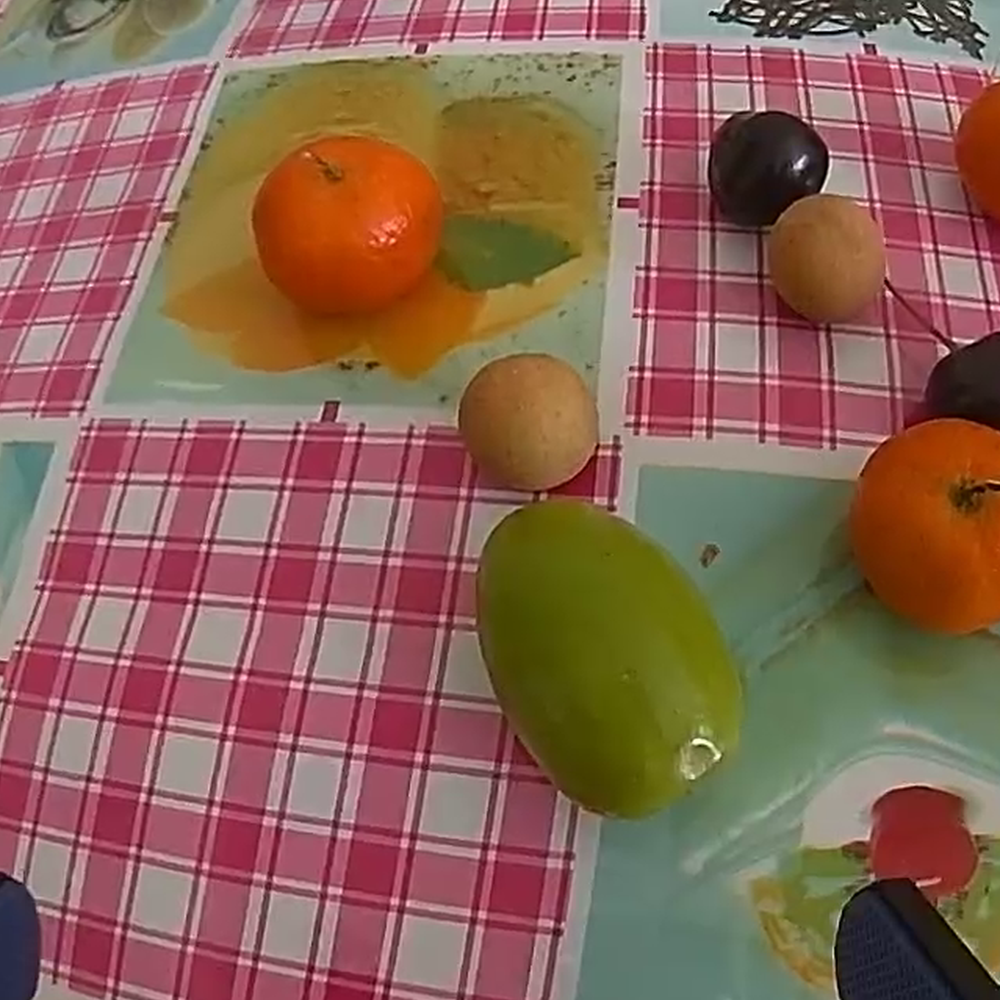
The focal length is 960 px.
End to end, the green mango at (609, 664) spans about 52 millimetres.
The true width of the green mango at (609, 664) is 35 millimetres.
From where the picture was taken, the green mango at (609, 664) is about 138 millimetres away.
